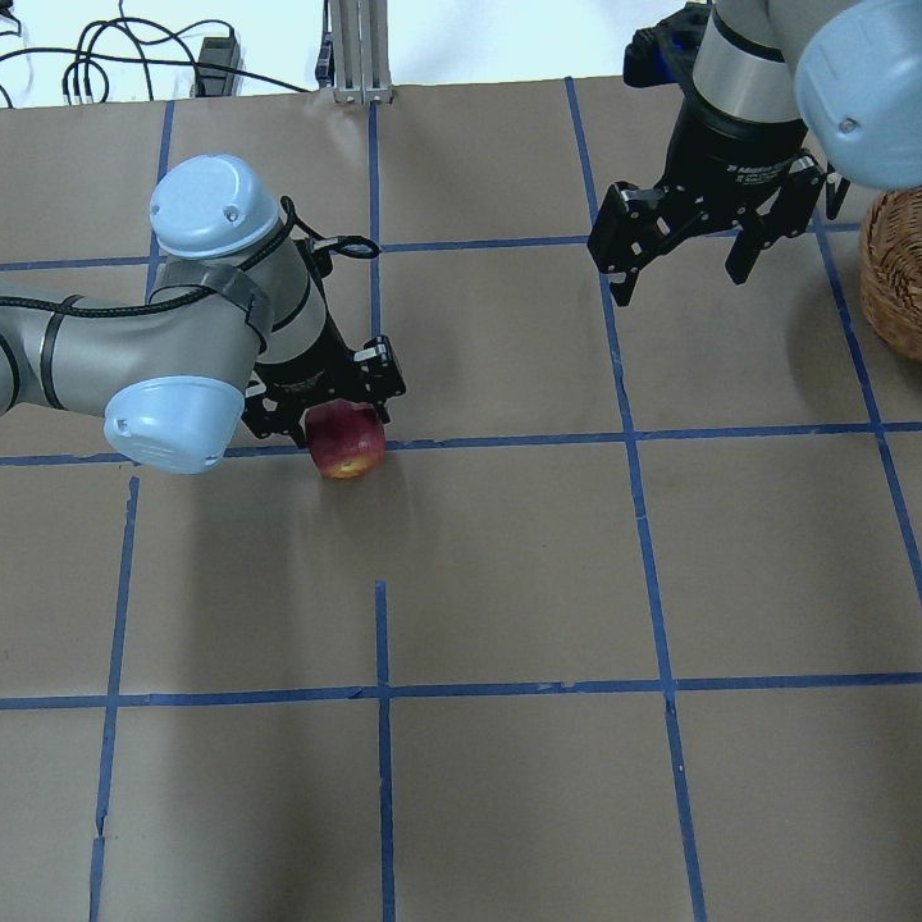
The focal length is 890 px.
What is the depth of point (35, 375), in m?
0.549
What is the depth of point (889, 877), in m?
0.708
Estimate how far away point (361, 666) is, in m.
0.796
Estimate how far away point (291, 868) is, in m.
0.731
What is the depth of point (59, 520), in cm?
87.1
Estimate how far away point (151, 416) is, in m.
0.519
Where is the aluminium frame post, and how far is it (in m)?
(360, 28), 0.972 m
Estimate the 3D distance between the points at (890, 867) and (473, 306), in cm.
62.2
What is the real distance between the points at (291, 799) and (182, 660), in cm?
15.7
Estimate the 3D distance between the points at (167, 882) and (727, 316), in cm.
75.8
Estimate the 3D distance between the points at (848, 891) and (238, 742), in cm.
50.7
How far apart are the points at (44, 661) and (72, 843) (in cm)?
16.0
